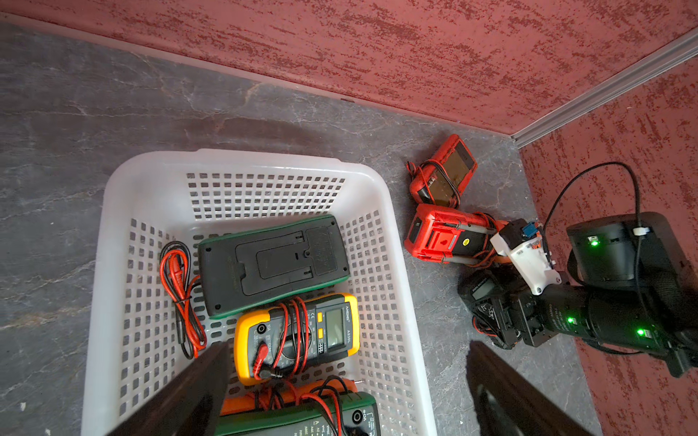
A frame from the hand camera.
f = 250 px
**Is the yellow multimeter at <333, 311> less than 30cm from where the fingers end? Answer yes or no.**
Yes.

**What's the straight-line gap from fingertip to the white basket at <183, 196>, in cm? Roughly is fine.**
23cm.

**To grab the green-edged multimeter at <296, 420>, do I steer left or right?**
Left.

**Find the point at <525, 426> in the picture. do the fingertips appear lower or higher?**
Higher.

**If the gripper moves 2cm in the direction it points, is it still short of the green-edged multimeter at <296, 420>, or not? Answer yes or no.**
Yes.

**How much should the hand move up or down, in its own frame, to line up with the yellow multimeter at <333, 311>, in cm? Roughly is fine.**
Down by 14cm.

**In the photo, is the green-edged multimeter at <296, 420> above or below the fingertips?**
Below.

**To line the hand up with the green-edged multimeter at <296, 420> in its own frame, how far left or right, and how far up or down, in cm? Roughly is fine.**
Left by 4cm / down by 16cm.

